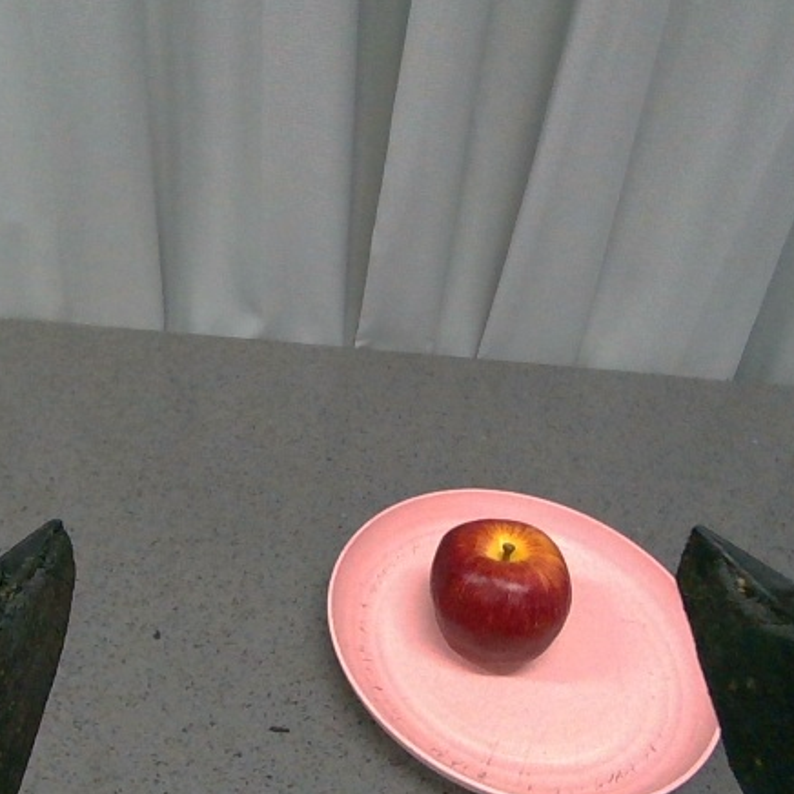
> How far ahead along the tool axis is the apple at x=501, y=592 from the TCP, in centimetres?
20.6 centimetres
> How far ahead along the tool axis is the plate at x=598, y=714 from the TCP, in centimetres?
18.4 centimetres
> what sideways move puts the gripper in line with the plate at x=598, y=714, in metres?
right by 0.153 metres
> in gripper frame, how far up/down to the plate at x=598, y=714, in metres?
down by 0.277 metres
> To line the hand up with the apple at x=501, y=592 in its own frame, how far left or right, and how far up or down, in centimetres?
right by 9.5 centimetres, then down by 20.6 centimetres
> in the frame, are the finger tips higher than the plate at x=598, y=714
yes
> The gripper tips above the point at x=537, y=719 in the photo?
yes
